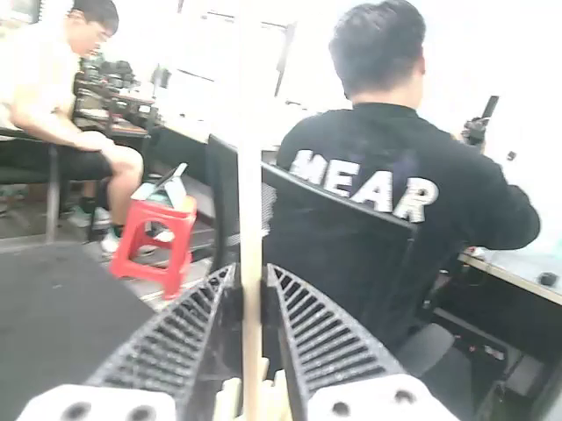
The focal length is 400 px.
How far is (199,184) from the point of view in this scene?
225.2cm

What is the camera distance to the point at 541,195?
1.600 m

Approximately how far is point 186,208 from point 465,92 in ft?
4.329

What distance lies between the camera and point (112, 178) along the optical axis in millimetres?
1816

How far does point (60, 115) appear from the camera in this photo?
1.584m

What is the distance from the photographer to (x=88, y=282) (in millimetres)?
578

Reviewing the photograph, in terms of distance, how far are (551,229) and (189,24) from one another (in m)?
2.183

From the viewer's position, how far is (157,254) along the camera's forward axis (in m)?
1.883

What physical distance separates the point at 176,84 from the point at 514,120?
73.65 inches

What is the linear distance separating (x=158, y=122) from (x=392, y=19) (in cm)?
154.9

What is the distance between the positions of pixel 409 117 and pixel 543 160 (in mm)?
1233

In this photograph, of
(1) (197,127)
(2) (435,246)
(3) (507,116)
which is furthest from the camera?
(1) (197,127)

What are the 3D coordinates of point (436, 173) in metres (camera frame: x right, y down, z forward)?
(0.253, -0.050, 0.630)

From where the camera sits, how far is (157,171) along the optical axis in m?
2.168

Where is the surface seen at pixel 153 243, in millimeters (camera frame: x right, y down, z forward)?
(-574, 181, 1863)

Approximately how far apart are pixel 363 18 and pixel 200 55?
1939 mm

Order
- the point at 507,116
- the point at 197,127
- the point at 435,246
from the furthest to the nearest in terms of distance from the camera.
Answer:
the point at 197,127, the point at 507,116, the point at 435,246

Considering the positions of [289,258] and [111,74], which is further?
[111,74]

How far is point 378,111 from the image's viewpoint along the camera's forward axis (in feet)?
2.294

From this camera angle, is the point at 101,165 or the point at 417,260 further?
the point at 101,165

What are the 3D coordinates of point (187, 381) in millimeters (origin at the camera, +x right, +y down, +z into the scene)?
(-18, 36, 82)

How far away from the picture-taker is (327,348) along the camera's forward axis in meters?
0.091

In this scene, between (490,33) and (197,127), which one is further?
(197,127)
